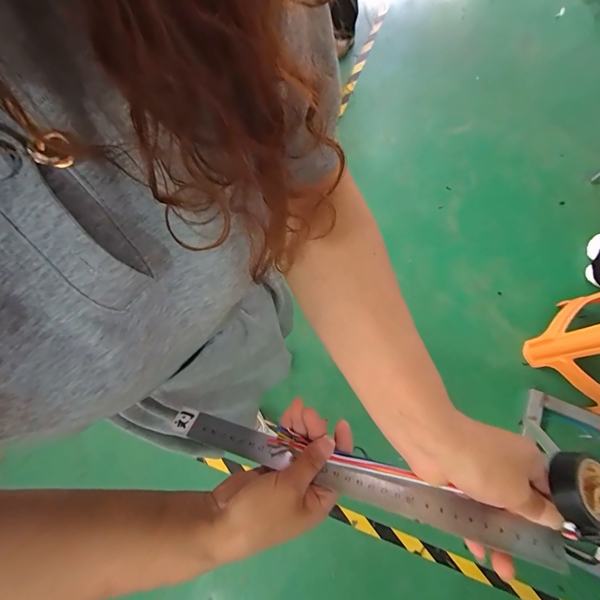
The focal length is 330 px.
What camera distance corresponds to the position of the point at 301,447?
0.974 ft

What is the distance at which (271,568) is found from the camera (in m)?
0.982

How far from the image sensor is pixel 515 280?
1428 mm

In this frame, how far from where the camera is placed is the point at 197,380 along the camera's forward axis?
1.220 ft

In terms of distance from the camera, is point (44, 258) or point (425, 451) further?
point (425, 451)

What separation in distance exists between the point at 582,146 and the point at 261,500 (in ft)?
6.733

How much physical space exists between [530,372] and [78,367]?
1.475 meters

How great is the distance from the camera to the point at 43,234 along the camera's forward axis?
13.6 centimetres

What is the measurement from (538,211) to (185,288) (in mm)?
1850

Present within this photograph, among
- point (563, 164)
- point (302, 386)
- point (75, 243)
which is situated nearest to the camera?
point (75, 243)

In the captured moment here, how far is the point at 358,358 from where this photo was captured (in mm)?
248

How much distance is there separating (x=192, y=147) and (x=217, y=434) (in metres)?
0.263

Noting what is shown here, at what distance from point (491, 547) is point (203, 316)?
0.255 meters

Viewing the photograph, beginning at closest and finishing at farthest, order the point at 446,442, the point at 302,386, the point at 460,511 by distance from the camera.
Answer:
the point at 446,442 < the point at 460,511 < the point at 302,386

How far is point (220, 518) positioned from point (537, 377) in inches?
53.64

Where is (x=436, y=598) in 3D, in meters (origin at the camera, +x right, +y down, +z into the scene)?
(0.426, 0.933, 1.040)

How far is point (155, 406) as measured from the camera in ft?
1.205

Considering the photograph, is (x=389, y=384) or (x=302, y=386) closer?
(x=389, y=384)

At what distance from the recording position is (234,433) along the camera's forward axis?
315 mm

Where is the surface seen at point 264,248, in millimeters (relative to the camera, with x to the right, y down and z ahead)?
(-19, -27, 178)

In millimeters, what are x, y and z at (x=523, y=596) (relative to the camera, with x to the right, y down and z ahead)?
(708, 936, 1053)

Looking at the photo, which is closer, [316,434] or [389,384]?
[389,384]

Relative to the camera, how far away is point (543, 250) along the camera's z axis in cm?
147.5
